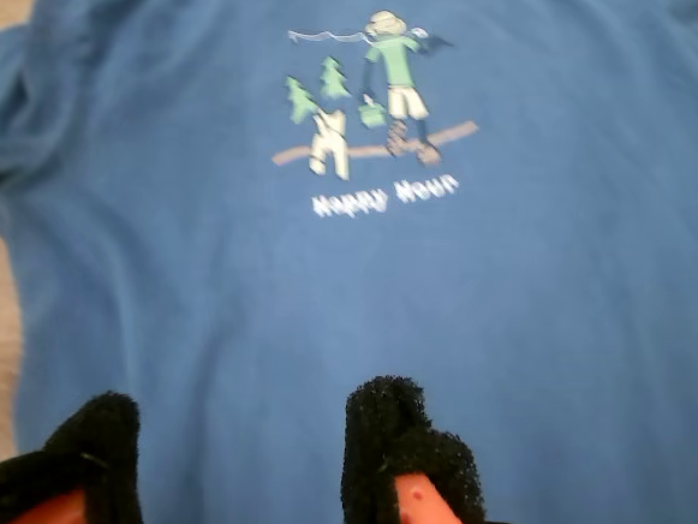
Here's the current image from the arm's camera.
point (303, 123) depth beyond point (543, 323)	5.1 cm
camera-to-point (93, 119) distance	25.5 cm
Euclidean distance point (350, 149) to point (524, 184)	9.9 cm
point (440, 278) / point (543, 323) distance	5.2 cm
viewer distance to point (350, 149)	24.4 cm
point (303, 123) to point (93, 119) dist	13.7 cm
depth of point (440, 278)	21.4 cm
